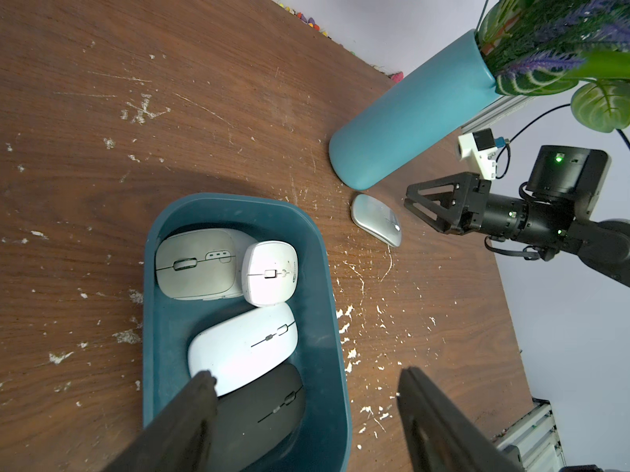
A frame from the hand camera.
For this image, determine the depth of pixel (503, 113).
75.6 cm
Looking at this photo, what's the depth of pixel (497, 259)?
72.6 cm
Pixel (497, 259) and pixel (587, 207): distance?
45.3 cm
Based on this photo, what's the distance between pixel (54, 139) and pixel (503, 113)?
95.1 cm
